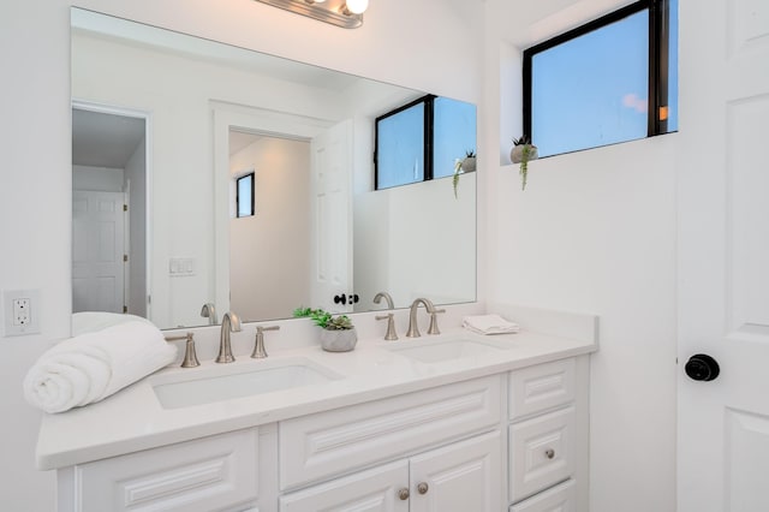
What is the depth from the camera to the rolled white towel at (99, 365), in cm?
98.5
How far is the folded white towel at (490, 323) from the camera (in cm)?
189.9
